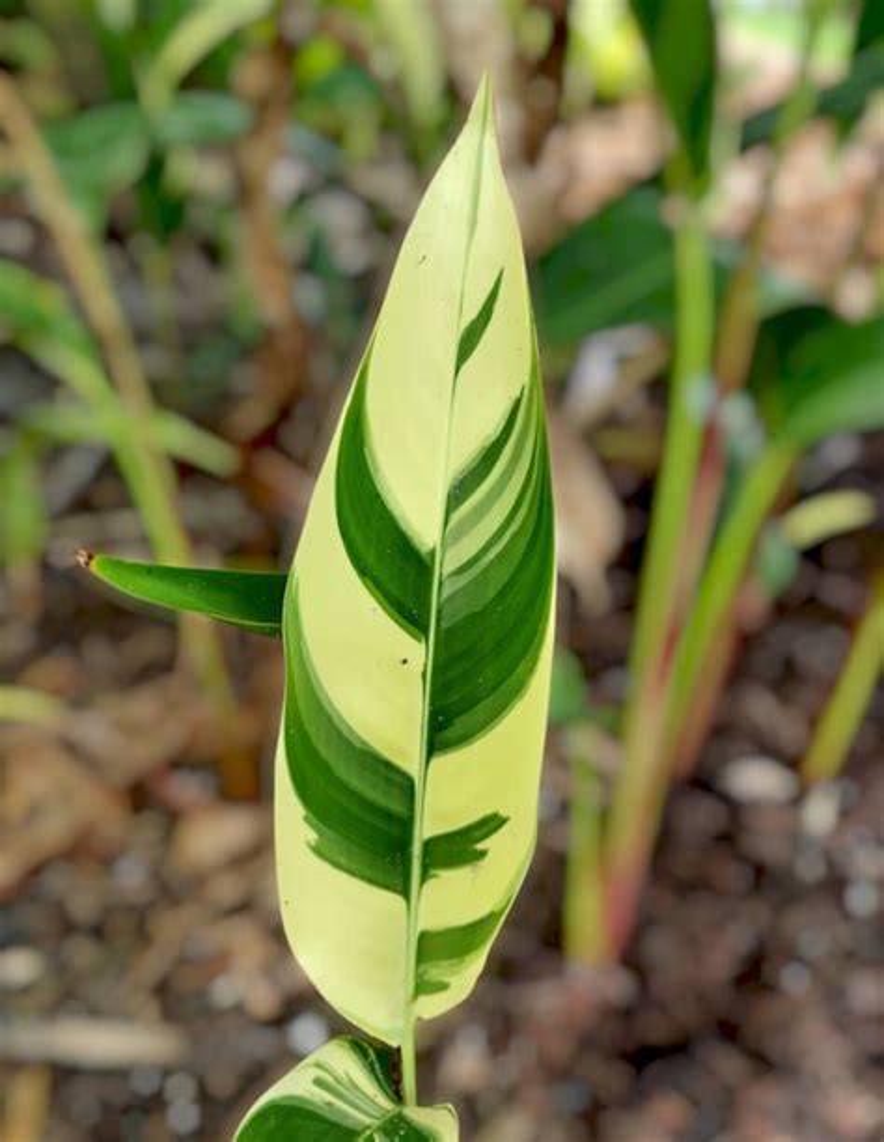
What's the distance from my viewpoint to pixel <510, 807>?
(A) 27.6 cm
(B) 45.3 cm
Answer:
(B) 45.3 cm
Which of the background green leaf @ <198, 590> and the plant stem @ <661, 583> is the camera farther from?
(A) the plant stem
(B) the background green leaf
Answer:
(A) the plant stem
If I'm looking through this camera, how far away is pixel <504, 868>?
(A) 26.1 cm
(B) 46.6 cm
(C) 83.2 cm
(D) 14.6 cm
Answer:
(B) 46.6 cm
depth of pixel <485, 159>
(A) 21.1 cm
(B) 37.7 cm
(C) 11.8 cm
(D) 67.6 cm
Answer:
(B) 37.7 cm
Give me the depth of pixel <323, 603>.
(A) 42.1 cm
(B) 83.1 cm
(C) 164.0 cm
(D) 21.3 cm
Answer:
(A) 42.1 cm
